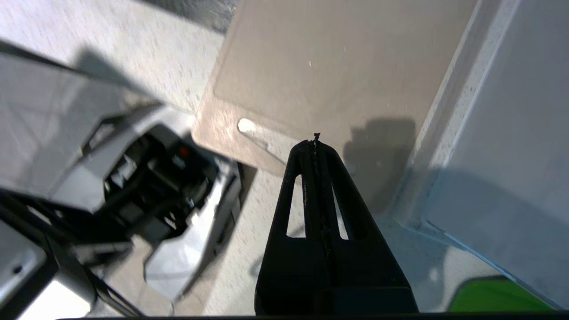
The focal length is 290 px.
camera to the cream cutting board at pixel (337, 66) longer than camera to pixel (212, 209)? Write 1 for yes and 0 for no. 0
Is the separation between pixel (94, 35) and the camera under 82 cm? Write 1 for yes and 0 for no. 1
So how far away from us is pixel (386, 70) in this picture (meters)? 0.316 m
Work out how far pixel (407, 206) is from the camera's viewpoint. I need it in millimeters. 299 mm
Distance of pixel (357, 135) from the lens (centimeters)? 32.8 cm
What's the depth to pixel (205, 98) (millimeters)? 337 mm
